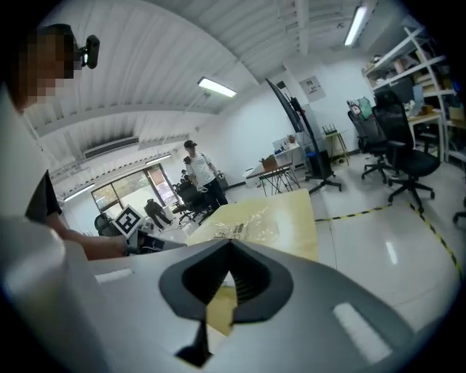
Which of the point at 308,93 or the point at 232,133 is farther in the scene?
the point at 232,133

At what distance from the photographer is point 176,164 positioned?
4.972 metres

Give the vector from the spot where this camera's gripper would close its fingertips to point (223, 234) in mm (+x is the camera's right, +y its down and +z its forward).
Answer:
(-35, 184, 381)

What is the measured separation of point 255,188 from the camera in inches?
124.96

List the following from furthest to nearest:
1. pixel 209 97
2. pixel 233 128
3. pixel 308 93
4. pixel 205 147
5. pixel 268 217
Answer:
pixel 205 147 > pixel 233 128 > pixel 209 97 > pixel 308 93 > pixel 268 217

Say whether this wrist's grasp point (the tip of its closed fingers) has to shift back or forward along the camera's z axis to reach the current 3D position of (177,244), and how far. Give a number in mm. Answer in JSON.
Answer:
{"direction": "forward", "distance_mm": 125}

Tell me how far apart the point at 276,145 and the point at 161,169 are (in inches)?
194.23

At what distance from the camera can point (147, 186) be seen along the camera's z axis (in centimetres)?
416.2

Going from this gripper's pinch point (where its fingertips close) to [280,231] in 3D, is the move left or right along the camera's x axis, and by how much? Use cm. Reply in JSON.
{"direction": "right", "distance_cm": 17.3}

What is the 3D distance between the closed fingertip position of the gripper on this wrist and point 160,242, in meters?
0.212

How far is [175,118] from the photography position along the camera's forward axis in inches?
107.11

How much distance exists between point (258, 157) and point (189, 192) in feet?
7.502

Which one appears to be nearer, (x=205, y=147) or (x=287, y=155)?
(x=287, y=155)

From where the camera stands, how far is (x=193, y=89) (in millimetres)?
1962

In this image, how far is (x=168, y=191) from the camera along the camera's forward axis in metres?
4.799

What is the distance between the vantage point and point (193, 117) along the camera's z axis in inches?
126.01

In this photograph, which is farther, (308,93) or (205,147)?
(205,147)

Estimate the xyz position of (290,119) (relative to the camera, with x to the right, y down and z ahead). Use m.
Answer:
(0.627, -0.690, 1.009)

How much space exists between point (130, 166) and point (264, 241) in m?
5.329

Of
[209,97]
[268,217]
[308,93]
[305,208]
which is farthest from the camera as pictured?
[209,97]

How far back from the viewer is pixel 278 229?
14.04 inches

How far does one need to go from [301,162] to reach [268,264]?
11.131 ft

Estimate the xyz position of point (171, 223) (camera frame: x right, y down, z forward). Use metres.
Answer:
(-2.013, 1.359, 3.309)

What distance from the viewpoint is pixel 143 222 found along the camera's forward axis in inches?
8.37

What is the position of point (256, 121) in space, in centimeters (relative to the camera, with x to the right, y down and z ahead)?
(73.4, -184.3, 299.3)

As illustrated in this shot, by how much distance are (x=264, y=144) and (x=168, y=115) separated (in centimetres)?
282.6

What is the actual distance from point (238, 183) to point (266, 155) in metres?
1.465
